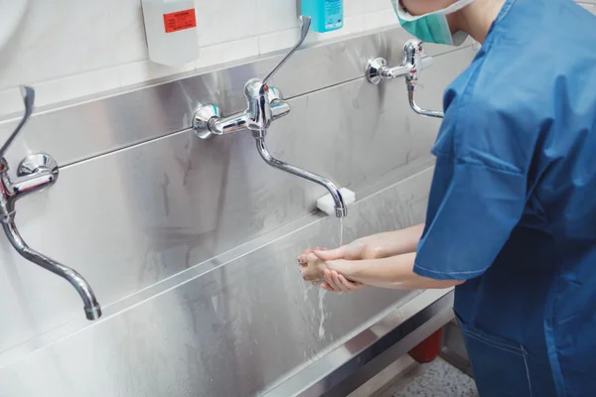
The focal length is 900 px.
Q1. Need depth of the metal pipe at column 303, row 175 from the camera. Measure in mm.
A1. 1621 mm

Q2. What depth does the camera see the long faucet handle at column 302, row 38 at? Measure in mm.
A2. 1481 mm

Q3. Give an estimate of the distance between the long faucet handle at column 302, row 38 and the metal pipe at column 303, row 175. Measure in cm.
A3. 26.3 cm

